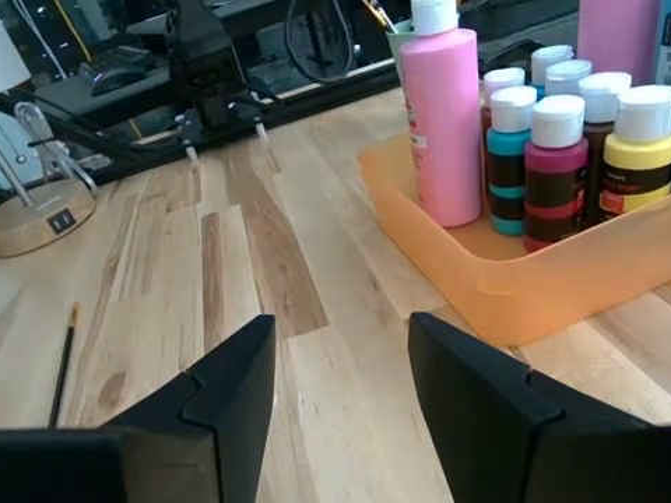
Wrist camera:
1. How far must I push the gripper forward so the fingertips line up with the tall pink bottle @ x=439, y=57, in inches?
8.4 inches.
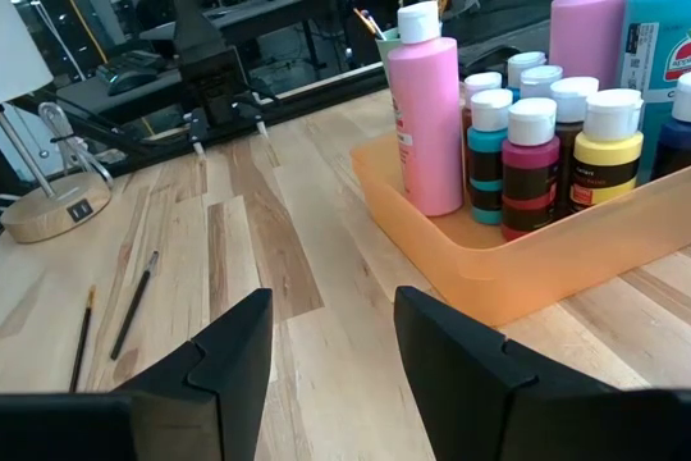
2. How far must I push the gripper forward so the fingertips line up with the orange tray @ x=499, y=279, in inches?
4.1 inches.
